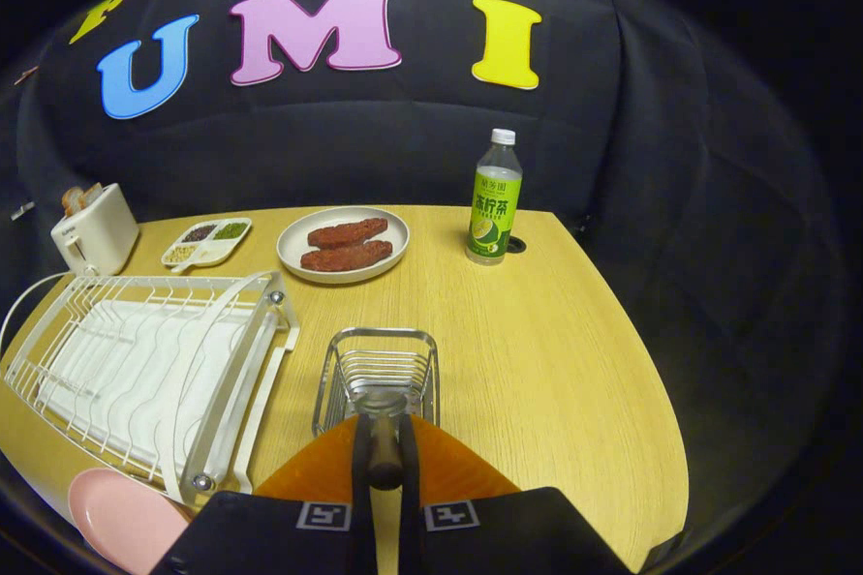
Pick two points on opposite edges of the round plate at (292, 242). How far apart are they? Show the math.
True size ≈ 19.4 cm
Edge pixels: (277, 244), (407, 244)
Size in pixels = 407 − 277 = 130 px
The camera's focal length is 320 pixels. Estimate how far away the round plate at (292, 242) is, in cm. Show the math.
Distance from the camera = focal length × true size ÷ size in pixels = 320 × 19.4 ÷ 130 = 47.8 cm
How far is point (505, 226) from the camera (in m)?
0.378
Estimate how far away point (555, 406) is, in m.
0.246
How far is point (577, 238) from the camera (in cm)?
80.1
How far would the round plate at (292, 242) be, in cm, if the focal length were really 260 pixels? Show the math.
Distance from the camera = focal length × true size ÷ size in pixels = 260 × 19.4 ÷ 130 = 38.8 cm
